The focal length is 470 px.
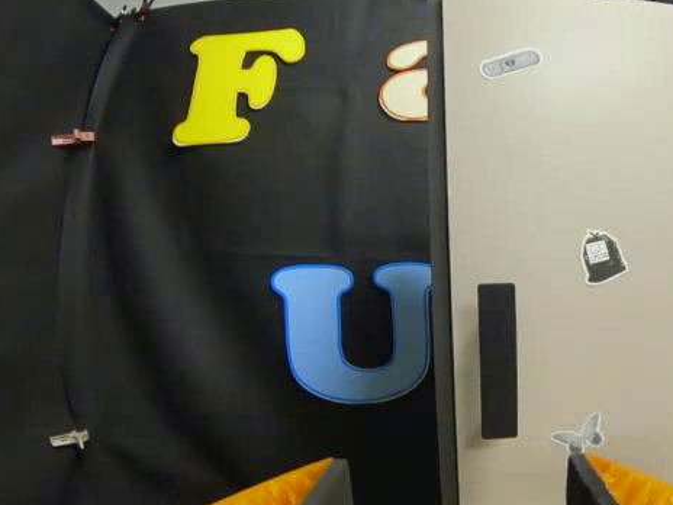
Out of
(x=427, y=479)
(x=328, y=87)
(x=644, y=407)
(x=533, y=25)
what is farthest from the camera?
(x=328, y=87)

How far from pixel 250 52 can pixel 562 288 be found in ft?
3.031

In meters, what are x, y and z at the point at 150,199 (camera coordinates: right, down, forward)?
(-0.409, -0.124, 0.947)

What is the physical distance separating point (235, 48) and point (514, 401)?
100.1 centimetres

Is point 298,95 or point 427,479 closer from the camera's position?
point 427,479

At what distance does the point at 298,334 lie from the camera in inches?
34.44

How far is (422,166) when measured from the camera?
0.890 m

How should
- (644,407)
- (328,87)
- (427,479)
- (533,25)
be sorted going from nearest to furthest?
(644,407) < (533,25) < (427,479) < (328,87)

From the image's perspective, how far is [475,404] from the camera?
37.2 centimetres

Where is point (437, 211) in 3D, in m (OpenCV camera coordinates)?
(0.087, -0.041, 0.396)

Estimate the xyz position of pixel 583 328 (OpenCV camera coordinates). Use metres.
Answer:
(0.206, 0.076, 0.347)

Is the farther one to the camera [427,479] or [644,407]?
[427,479]

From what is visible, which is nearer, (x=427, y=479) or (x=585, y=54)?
(x=585, y=54)

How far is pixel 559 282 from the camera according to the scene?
0.356 metres

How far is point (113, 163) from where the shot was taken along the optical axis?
3.107 feet

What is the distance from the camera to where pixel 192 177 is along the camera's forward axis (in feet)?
3.114

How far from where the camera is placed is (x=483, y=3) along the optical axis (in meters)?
0.401

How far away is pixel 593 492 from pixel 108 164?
42.36 inches

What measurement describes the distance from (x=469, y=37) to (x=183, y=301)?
0.762 m

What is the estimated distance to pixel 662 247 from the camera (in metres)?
0.330

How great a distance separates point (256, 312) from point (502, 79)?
67.4 cm

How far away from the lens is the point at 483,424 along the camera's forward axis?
1.161ft

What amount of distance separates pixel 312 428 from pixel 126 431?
0.428 m
